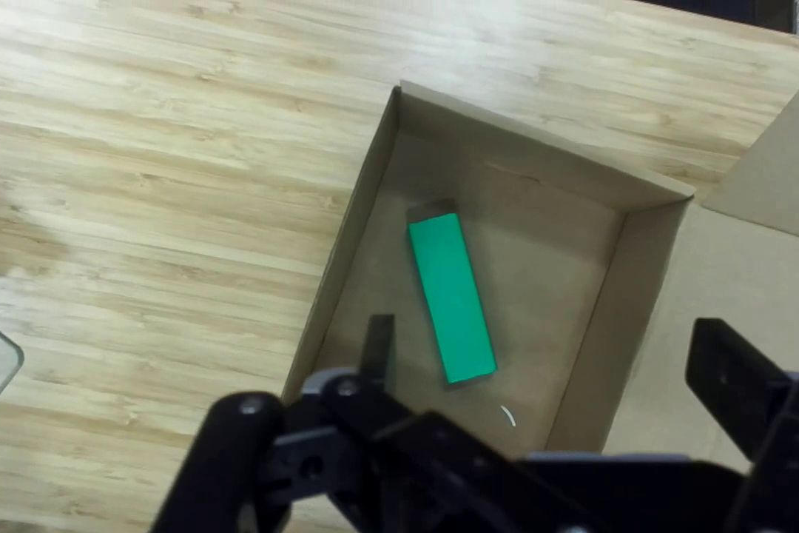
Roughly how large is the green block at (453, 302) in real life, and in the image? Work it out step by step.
Physical size ≈ 9.0 cm
Endpoints: (431, 217), (473, 377)
Apparent size = √((473 - 431)² + (377 - 217)²) = 165 px
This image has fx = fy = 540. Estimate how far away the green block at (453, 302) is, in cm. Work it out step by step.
Distance = focal length · physical size / apparent size = 540 · 9.0 / 165 = 29.5 cm
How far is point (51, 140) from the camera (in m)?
0.299
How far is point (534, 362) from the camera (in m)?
0.316
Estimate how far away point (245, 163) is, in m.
0.304
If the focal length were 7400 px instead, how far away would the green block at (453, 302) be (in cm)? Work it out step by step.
Distance = focal length · physical size / apparent size = 7400 · 9.0 / 165 = 403.6 cm
